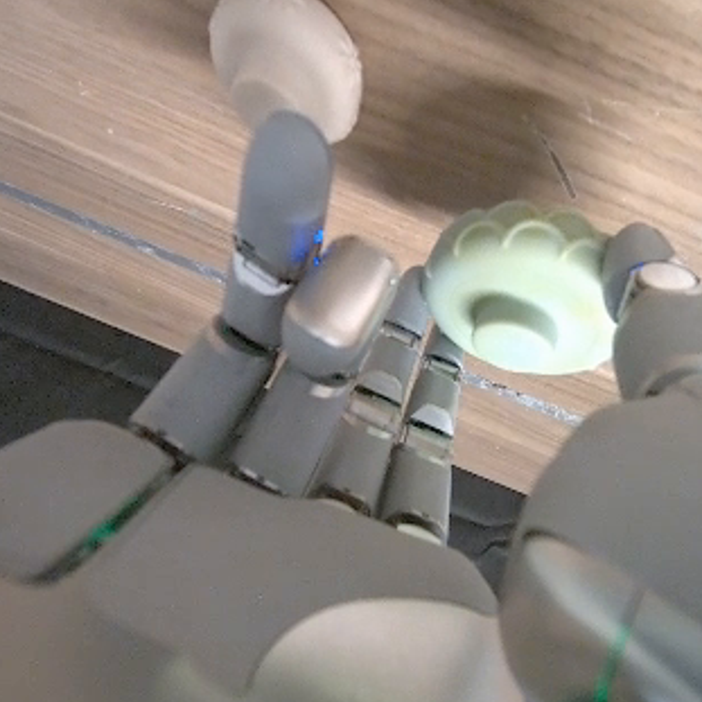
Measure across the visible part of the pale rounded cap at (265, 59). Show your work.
Actual size ~ 4.5 cm
Opposite edges: (213, 59), (357, 59)
Apparent size = 357 - 213 = 144 px
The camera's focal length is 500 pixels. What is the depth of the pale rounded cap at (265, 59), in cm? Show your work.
Depth = focal length * actual size / apparent size = 500 * 4.5 / 144 = 15.6 cm
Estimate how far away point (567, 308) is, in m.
0.13
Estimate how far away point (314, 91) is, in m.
0.15
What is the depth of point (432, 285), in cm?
14.0
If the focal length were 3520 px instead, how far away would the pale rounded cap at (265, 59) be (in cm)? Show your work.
Depth = focal length * actual size / apparent size = 3520 * 4.5 / 144 = 110.0 cm
